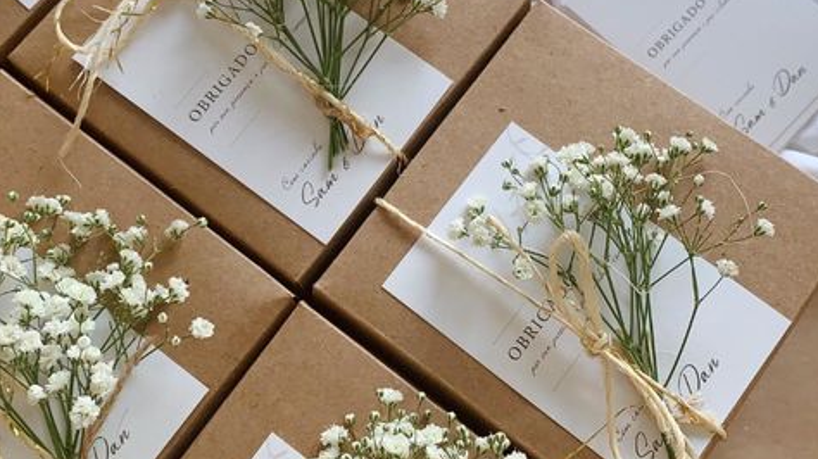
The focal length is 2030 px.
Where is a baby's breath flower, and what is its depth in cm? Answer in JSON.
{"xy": [616, 233], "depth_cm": 60.3}
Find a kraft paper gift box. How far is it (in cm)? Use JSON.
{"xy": [523, 330], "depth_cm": 60.9}
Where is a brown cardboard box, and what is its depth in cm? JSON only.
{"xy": [570, 113], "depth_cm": 62.6}
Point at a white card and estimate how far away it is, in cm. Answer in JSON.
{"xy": [558, 349], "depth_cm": 60.7}
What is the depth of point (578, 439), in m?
0.603
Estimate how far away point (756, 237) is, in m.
0.609
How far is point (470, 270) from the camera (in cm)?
61.4
